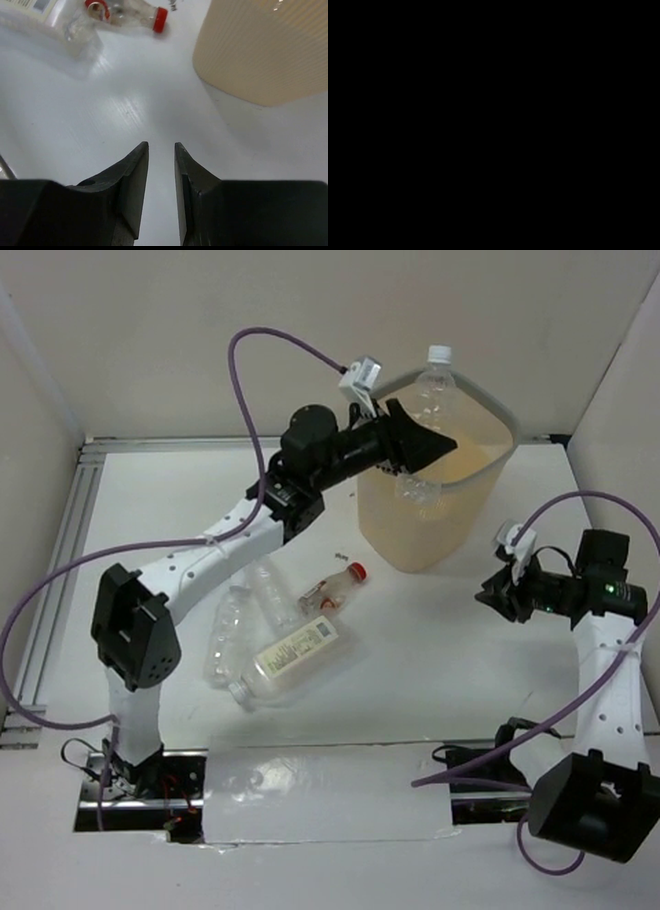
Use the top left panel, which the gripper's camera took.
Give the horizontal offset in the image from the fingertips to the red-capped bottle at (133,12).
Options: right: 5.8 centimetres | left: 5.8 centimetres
left: 5.8 centimetres
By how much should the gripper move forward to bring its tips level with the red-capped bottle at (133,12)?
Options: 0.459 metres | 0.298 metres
0.298 metres
